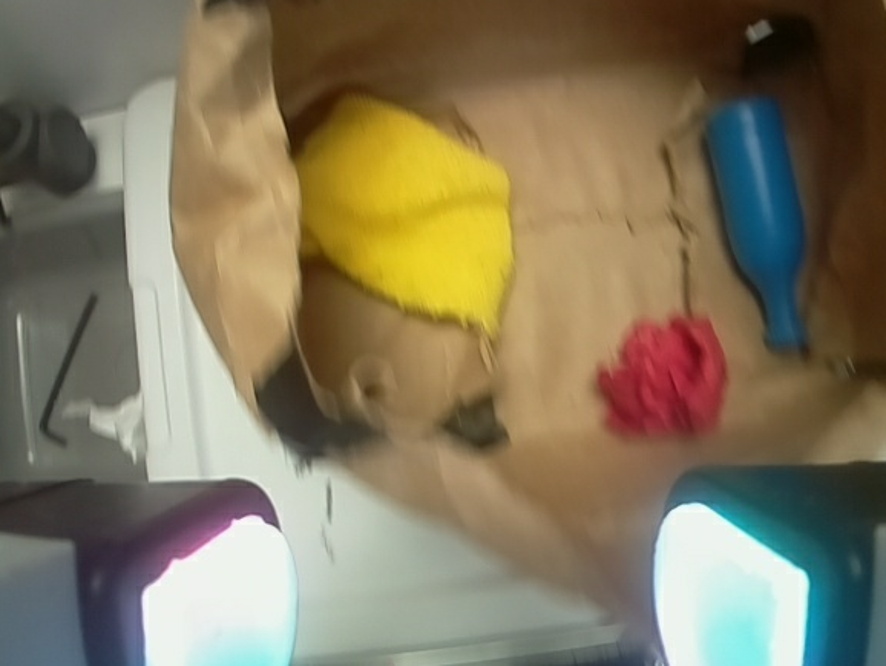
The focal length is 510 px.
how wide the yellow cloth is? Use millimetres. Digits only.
104
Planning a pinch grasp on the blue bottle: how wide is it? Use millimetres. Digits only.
31
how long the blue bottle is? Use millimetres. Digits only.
111
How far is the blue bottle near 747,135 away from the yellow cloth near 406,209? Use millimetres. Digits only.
150
